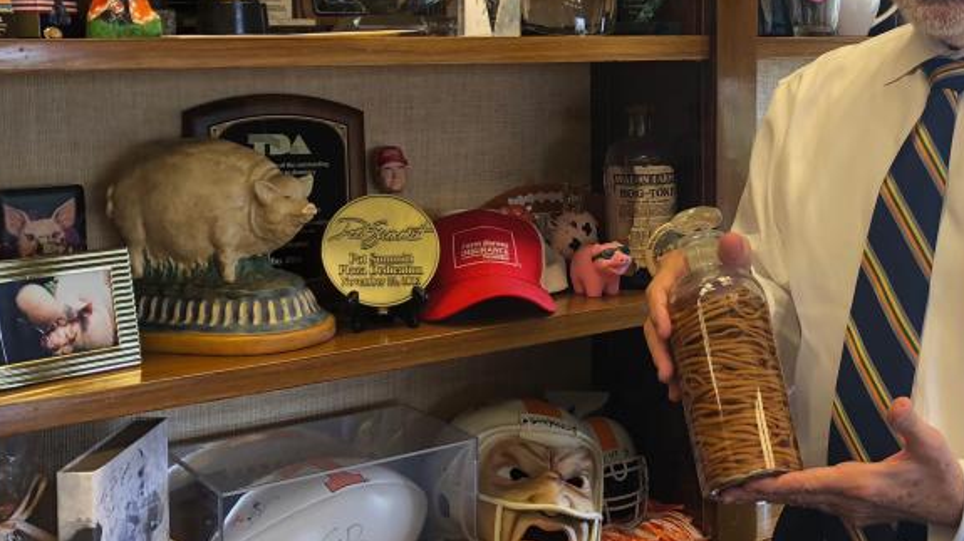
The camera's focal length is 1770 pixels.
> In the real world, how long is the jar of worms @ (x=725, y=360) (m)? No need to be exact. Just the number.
0.25
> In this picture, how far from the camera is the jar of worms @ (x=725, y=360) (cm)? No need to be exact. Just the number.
161
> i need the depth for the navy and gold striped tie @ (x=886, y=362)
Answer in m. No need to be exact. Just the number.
1.72
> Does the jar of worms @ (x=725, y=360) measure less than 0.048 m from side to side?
no
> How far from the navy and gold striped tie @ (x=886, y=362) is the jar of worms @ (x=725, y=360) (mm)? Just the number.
192
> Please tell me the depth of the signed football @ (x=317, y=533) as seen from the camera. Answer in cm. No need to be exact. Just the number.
184
